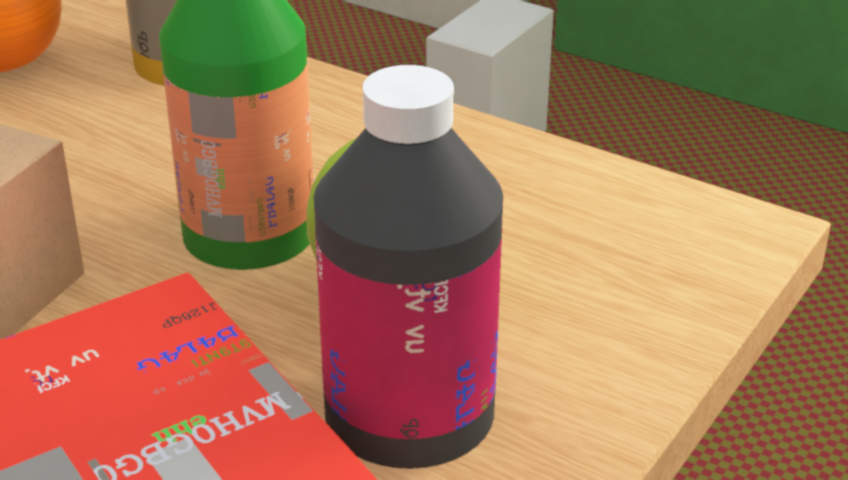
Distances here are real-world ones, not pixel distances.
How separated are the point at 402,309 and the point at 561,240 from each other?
180 millimetres

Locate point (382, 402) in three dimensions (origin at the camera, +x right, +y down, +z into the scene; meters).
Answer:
(-0.015, 0.058, 0.500)

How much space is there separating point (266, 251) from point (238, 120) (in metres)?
0.068

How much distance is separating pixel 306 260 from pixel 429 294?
0.163 m

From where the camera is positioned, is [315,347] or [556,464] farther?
[315,347]

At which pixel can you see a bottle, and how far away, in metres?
(409, 279), 0.467 metres

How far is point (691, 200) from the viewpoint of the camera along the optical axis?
2.187 ft

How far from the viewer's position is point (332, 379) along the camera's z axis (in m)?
0.512

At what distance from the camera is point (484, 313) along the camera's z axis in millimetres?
492

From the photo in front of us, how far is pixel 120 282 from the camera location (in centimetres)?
61.1

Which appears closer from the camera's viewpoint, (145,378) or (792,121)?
(145,378)

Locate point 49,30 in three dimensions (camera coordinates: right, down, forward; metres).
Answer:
(-0.202, -0.113, 0.755)

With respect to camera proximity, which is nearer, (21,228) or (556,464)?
(556,464)

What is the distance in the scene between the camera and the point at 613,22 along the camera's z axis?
260.4 centimetres

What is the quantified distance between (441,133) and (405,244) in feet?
0.127

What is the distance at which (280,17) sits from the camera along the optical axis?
0.572m

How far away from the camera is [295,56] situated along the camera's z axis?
578mm

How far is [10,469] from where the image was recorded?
18.96 inches
